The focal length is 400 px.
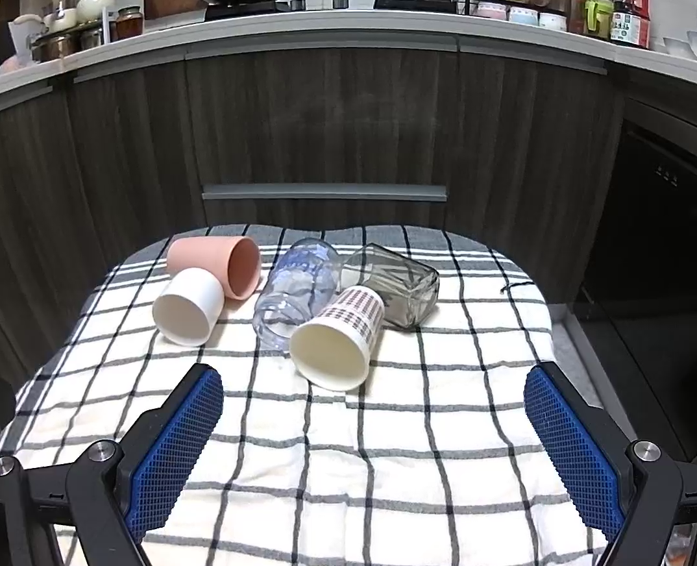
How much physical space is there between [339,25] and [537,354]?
0.683 metres

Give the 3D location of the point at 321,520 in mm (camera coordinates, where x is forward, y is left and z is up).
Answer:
(252, 22, -172)

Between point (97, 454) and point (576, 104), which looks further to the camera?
point (576, 104)

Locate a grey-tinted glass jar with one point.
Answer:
(400, 288)

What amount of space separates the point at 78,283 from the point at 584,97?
138.4 centimetres

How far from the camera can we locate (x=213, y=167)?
89.1cm

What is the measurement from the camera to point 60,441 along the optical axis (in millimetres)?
285

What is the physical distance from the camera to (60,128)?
30.90 inches

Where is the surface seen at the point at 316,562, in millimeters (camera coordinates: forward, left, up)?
(225, 25, -192)

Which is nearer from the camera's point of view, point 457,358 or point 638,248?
point 457,358

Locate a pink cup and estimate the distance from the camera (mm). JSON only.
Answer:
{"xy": [215, 262], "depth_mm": 432}

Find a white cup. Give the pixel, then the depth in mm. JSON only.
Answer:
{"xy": [189, 307], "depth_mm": 378}

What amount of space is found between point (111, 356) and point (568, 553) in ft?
1.534

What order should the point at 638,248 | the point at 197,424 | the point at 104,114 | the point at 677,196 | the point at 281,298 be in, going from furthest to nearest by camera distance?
the point at 104,114
the point at 638,248
the point at 677,196
the point at 281,298
the point at 197,424

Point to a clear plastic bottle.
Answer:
(300, 291)

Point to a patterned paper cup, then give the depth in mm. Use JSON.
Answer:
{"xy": [339, 346], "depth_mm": 339}

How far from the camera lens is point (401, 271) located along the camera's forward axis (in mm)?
424

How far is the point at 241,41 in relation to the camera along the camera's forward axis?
0.710 m

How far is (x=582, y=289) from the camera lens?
38.24 inches

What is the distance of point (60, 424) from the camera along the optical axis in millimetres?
301

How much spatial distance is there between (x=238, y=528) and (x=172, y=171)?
0.870 meters

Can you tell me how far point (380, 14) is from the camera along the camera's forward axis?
650mm
